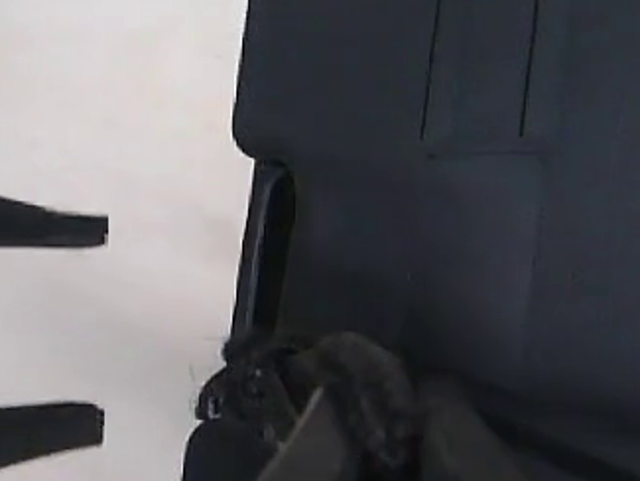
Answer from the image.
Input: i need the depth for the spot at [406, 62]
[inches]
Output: That's 12 in.
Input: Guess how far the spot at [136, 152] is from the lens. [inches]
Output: About 20 in.
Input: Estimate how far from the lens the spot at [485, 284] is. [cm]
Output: Maybe 28 cm.
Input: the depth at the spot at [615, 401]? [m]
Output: Roughly 0.25 m.
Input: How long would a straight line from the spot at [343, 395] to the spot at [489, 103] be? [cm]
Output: It's about 19 cm.
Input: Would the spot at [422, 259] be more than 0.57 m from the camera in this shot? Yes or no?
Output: No
